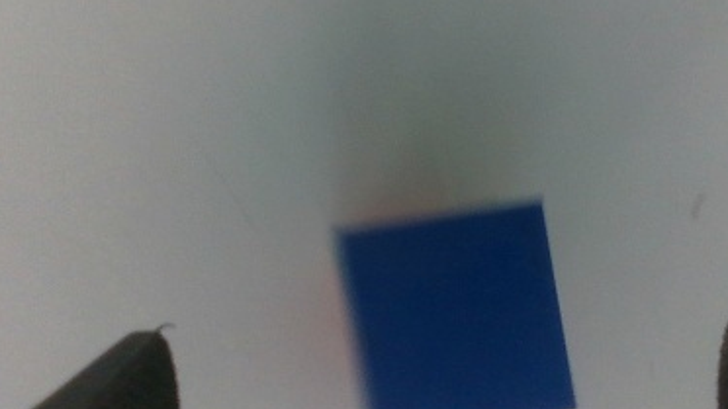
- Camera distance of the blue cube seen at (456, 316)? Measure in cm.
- 22 cm, roughly.
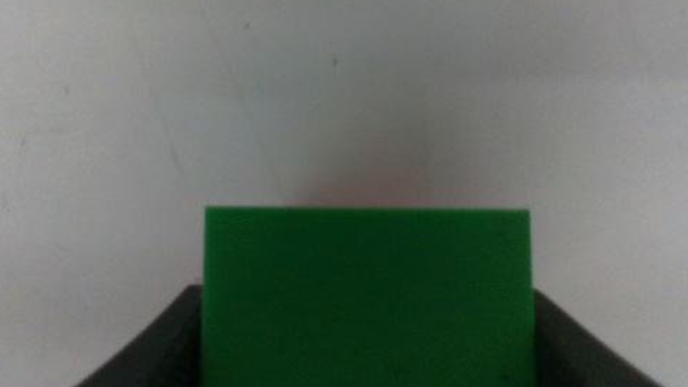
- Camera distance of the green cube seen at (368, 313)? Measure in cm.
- 11 cm, roughly.
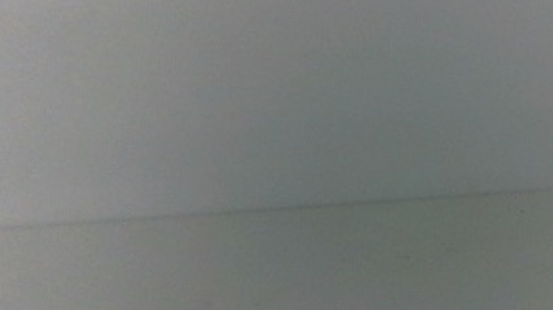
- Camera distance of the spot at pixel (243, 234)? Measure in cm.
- 63 cm, roughly.
